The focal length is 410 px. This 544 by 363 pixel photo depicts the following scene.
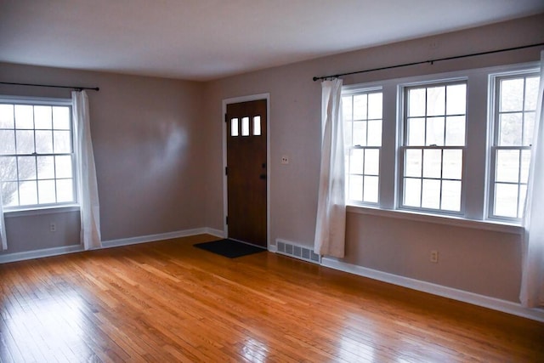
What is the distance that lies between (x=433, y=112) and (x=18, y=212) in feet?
16.6

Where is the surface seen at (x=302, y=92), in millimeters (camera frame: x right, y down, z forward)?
(376, -1111, 5156)

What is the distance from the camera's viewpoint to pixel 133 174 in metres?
6.18

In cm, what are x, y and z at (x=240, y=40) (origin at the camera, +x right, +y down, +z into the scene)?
(-31, -139, 409)

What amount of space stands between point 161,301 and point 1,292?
1.66 m

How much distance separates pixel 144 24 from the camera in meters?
3.54

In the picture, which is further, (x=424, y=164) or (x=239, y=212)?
(x=239, y=212)

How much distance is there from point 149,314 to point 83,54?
3.02 metres

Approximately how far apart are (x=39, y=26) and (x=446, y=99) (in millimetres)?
3737

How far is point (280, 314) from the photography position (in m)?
3.54

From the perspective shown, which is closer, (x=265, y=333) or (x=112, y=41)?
(x=265, y=333)

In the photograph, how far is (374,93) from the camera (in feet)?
14.8

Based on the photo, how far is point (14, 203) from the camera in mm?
5324

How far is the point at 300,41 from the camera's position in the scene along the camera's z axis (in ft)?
13.6

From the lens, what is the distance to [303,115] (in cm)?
517

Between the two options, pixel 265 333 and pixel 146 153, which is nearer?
pixel 265 333

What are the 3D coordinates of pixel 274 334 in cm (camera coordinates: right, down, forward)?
(2, 117, 317)

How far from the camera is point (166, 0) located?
2.97 metres

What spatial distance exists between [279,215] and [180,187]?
1.97 m

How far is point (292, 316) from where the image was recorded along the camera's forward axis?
11.5 feet

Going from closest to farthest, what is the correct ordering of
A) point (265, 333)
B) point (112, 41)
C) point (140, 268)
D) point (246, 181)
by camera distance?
point (265, 333), point (112, 41), point (140, 268), point (246, 181)

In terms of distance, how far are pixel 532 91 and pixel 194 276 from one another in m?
3.72

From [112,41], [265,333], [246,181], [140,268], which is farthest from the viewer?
[246,181]
